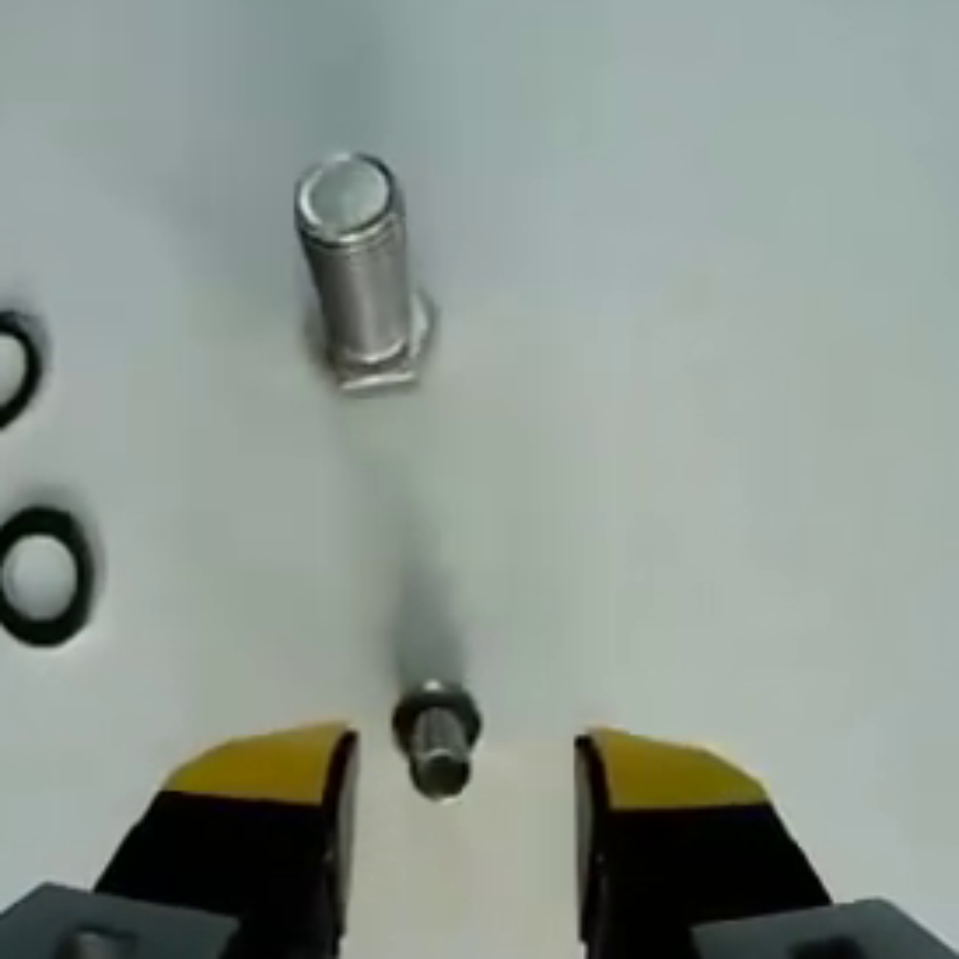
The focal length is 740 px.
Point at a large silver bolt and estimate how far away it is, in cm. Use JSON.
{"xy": [379, 320], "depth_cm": 15.2}
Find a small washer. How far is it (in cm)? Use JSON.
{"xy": [5, 327], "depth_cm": 18.3}
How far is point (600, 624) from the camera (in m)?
0.165
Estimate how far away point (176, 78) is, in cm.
20.9
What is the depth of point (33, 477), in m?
0.172
